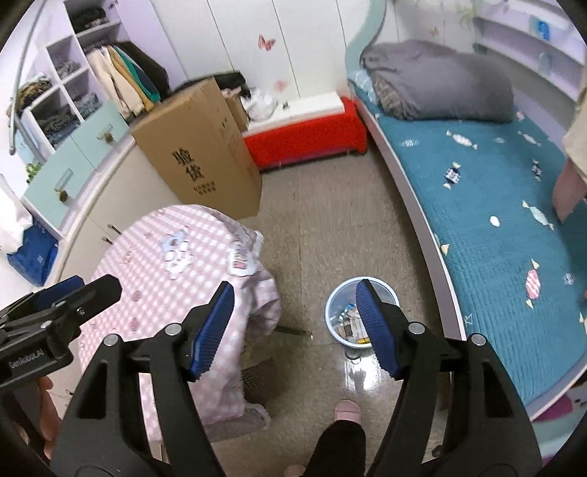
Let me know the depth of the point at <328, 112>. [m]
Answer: It's about 1.261 m away.
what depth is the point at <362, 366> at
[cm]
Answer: The camera is 80.6 cm from the point at <362, 366>.
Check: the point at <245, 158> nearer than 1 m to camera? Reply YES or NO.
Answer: NO
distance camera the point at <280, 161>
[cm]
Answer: The point at <280, 161> sits about 151.1 cm away.
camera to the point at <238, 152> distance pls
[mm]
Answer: I'd estimate 1233 mm.
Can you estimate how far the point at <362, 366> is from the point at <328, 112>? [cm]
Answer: I get 139.0 cm.
